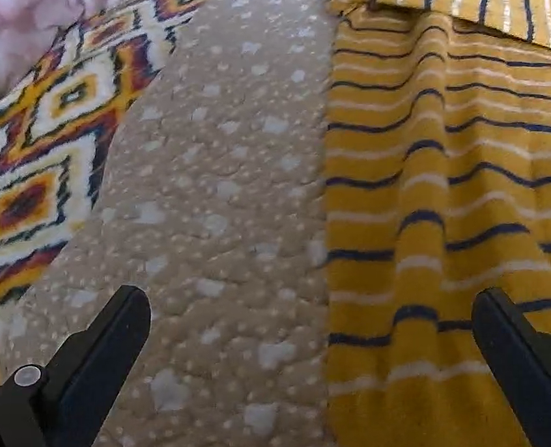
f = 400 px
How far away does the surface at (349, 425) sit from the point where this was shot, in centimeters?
12.5 centimeters.
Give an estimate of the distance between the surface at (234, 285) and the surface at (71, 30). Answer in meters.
approx 0.420 meters
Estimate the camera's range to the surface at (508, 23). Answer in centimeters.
Around 23.9 centimeters.
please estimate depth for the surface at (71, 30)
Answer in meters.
That's 0.405 meters.
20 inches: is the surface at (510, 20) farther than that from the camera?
Nope
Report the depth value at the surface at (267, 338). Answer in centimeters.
The surface at (267, 338) sits about 15.7 centimeters away.
